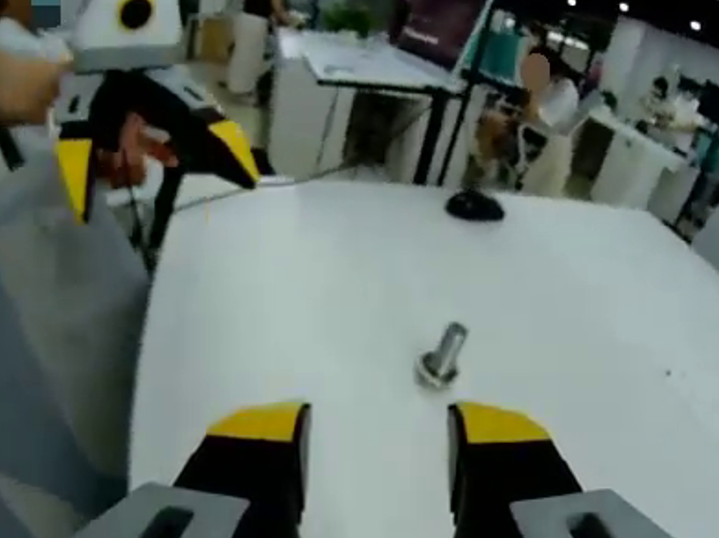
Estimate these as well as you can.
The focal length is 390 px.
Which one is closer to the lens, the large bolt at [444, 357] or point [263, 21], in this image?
large bolt at [444, 357]
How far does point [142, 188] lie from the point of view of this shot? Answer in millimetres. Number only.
753
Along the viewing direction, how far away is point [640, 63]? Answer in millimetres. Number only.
3186
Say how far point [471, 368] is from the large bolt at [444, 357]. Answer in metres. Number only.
0.072
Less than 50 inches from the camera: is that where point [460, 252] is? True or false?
True.
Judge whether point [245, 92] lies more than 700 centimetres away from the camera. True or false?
False.
